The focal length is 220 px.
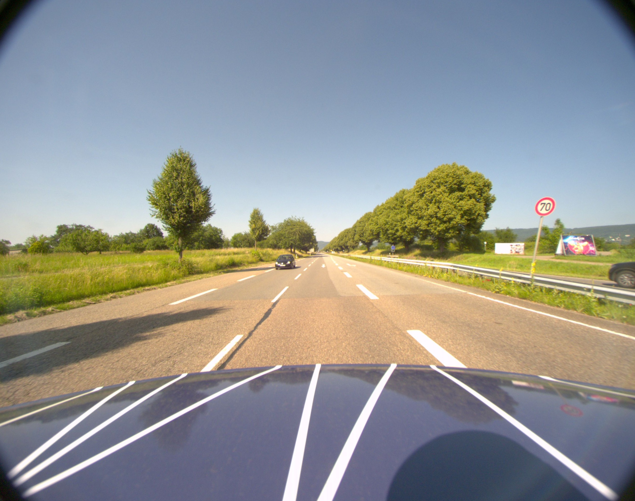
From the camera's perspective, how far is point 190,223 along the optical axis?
57.2 feet

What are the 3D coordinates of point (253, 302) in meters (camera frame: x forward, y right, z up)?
(7.89, -2.30, -1.74)

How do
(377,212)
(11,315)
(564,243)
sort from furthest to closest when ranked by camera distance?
(377,212)
(564,243)
(11,315)

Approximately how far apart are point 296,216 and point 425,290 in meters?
57.7

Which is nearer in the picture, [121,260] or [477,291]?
[477,291]

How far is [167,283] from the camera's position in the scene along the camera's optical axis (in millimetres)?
14605

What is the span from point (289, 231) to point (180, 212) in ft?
150

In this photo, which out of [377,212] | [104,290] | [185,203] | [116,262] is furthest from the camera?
[377,212]

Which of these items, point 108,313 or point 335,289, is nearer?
point 108,313

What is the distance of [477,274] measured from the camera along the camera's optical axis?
9.77 metres

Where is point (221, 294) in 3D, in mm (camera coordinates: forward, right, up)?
(9563, -4187, -1788)

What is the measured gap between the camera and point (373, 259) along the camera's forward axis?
2586 centimetres

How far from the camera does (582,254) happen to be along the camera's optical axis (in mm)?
23822

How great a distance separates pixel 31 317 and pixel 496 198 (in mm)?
47059

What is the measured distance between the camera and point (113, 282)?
11.3m

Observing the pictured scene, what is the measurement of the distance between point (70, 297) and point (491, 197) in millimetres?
47085

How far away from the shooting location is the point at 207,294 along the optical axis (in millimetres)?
9639

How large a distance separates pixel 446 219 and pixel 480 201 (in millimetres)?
9071

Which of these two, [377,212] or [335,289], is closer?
[335,289]

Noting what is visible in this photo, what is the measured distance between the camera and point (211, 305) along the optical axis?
24.8ft

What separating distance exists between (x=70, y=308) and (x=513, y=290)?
15.3 meters

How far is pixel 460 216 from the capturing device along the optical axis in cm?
3417

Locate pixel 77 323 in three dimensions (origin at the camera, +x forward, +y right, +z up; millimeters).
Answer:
(6073, -6561, -1909)
